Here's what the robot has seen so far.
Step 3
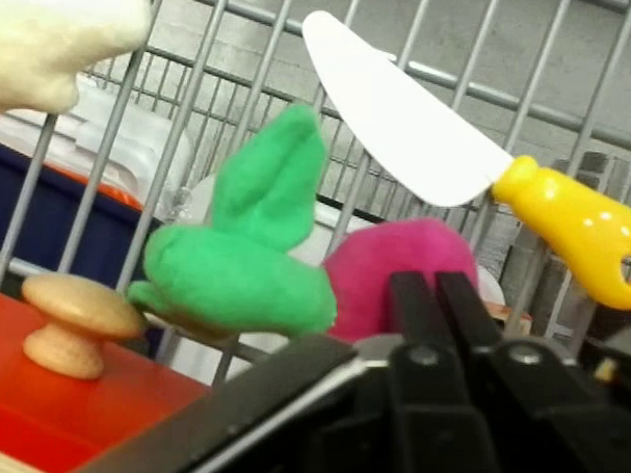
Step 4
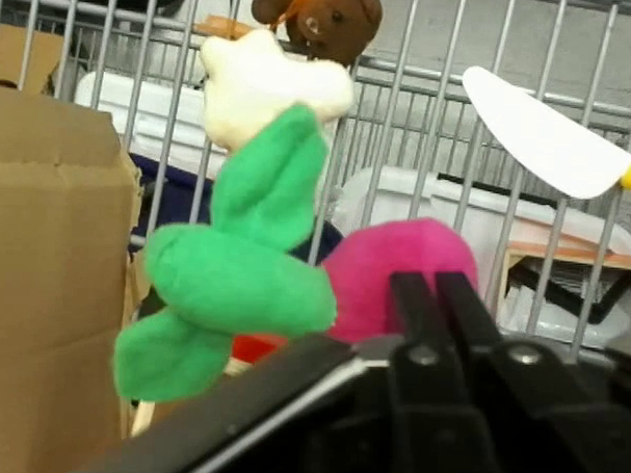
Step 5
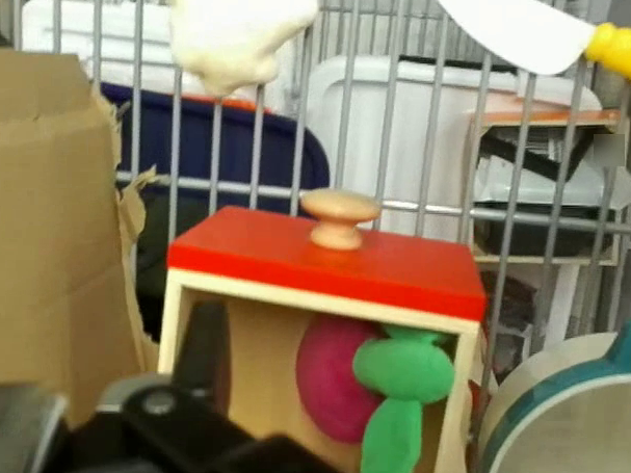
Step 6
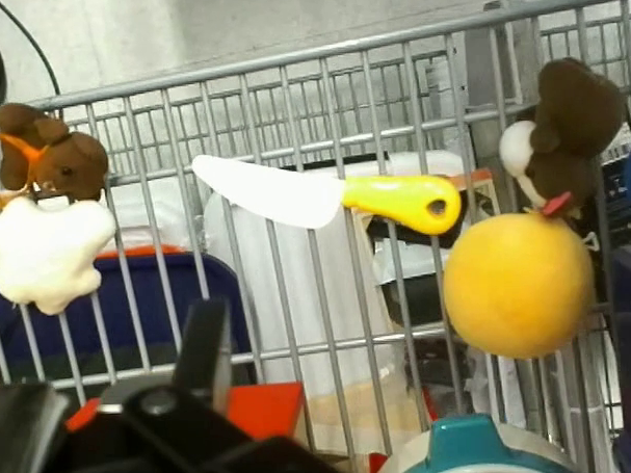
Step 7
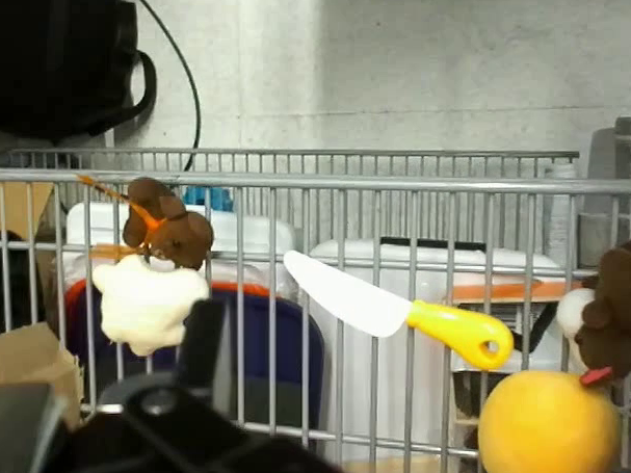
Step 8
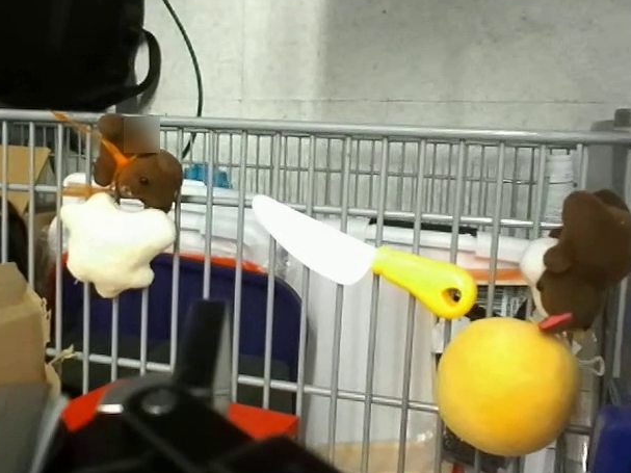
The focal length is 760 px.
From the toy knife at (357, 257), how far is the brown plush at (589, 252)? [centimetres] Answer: 12.1 cm
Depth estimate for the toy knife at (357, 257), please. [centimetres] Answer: 41.0 cm
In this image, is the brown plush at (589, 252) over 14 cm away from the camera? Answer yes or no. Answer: yes
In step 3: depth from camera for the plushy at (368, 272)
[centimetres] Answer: 18.1 cm
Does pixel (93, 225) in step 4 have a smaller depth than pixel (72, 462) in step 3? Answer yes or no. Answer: no
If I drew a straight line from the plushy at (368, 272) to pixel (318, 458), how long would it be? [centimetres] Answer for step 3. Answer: 7.8 cm
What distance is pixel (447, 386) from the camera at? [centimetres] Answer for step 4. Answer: 12.1 cm
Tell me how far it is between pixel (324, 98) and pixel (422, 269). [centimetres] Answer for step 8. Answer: 78.5 cm
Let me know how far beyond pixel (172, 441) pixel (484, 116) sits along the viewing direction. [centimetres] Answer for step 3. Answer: 85.6 cm
